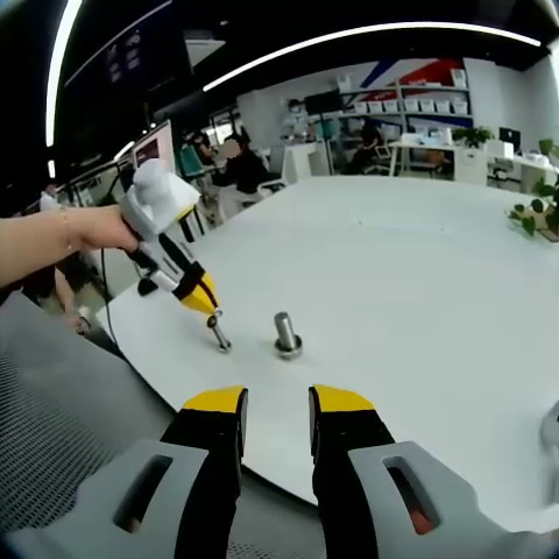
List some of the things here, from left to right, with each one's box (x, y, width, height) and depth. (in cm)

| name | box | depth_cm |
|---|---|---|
| computer monitor | [133, 121, 44, 53] | 73.3 |
| silver metal bolt | [206, 312, 26, 41] | 34.9 |
| silver metal bolt | [275, 312, 28, 48] | 30.7 |
| computer monitor | [304, 90, 38, 25] | 328.4 |
| white shelving unit | [310, 84, 163, 46] | 348.0 |
| white storage bin | [419, 99, 17, 14] | 331.4 |

